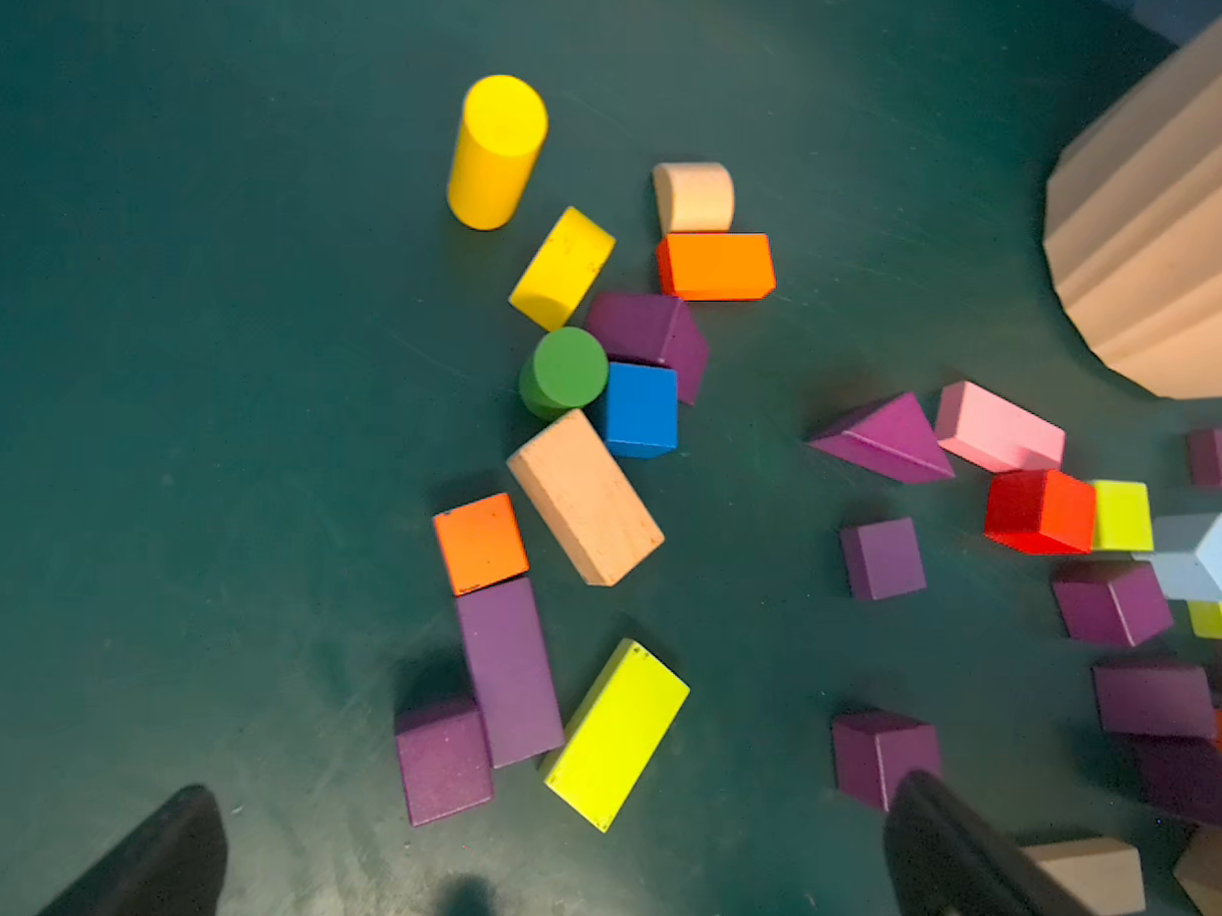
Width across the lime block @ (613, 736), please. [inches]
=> Roughly 1.3 in.
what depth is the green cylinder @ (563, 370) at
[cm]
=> Roughly 25.6 cm.
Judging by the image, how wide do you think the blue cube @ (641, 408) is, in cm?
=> Roughly 3.0 cm.
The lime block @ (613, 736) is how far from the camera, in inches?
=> Roughly 10.0 in.
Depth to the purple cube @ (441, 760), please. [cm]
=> Roughly 22.6 cm.
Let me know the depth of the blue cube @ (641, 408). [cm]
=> Roughly 26.2 cm.
